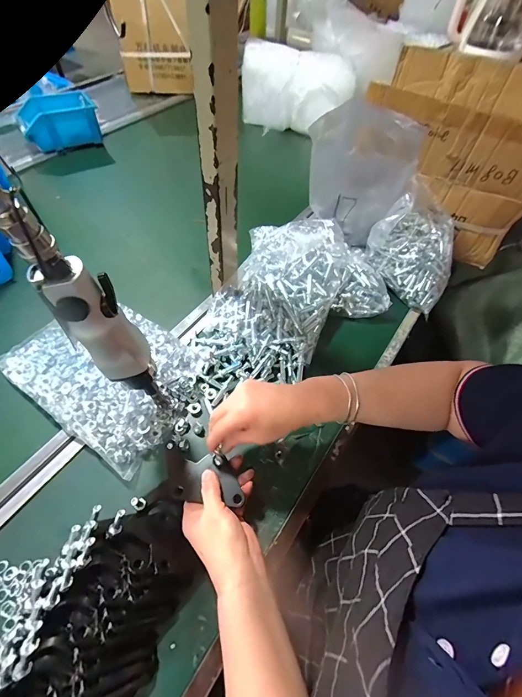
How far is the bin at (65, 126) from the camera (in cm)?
83.3
